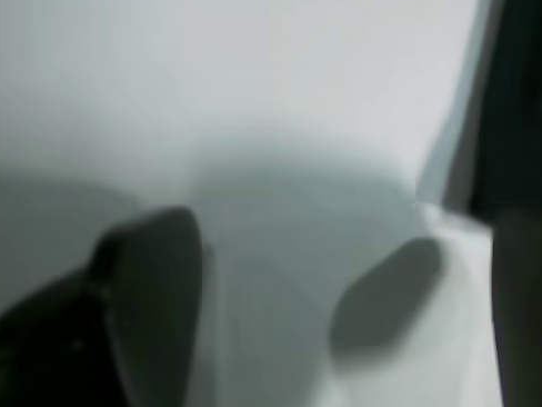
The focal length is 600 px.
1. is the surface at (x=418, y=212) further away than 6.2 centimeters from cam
yes
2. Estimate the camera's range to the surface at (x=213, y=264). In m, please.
0.134 meters
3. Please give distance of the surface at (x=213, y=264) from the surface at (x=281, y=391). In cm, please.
3.2 centimeters
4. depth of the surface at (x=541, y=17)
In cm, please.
13.1 centimeters
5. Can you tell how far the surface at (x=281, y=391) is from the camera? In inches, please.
5.2 inches
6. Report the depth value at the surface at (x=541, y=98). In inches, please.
5.1 inches
